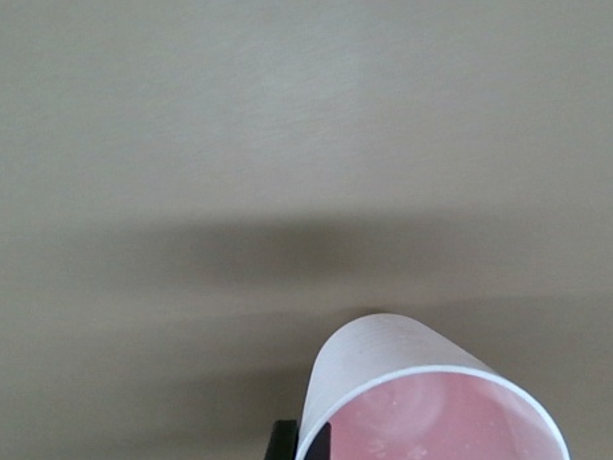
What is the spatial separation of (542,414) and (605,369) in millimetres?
140

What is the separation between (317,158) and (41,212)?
0.12m

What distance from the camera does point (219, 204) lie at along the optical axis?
229 mm

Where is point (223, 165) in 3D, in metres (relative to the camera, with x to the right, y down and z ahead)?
(-0.036, -0.028, 0.226)

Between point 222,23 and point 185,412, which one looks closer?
point 222,23

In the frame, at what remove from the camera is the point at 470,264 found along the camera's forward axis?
23.2 centimetres

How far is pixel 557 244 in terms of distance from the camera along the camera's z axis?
0.756 feet

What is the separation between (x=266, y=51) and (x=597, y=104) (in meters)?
0.15

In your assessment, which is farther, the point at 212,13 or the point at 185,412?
the point at 185,412

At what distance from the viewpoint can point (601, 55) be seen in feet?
0.72

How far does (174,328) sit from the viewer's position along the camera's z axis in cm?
23.6

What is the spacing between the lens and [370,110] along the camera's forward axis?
0.22 metres

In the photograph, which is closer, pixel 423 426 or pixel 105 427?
pixel 423 426

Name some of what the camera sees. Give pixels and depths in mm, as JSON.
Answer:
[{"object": "smooth plastic pink cup", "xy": [437, 446], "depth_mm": 190}]

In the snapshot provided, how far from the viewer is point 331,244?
0.758 feet

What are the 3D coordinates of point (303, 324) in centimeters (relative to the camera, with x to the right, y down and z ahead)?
(-0.1, 4.4, 23.6)

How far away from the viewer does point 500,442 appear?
16.1cm

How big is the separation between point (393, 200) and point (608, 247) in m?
0.10
